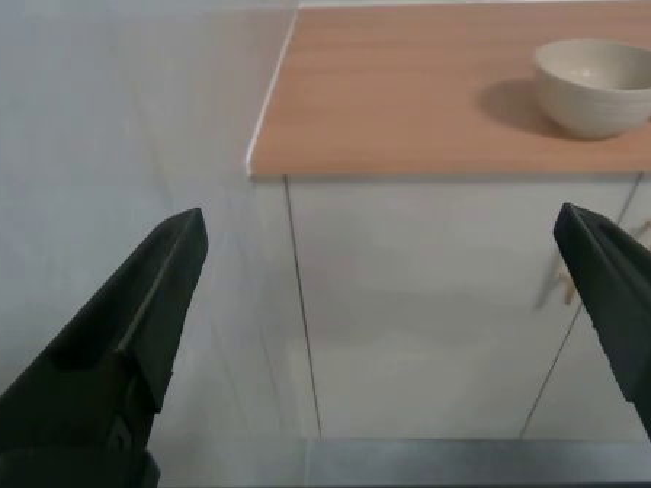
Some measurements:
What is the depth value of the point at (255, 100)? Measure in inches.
It's 20.4 in away.
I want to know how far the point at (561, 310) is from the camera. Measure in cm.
It's roughly 65.0 cm from the lens.
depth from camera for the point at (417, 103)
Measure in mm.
I'd estimate 579 mm.
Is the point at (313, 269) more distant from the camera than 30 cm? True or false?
True.
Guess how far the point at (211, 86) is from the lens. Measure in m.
Estimated at 0.372 m.
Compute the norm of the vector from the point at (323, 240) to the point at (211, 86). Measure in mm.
About 254 mm apart.
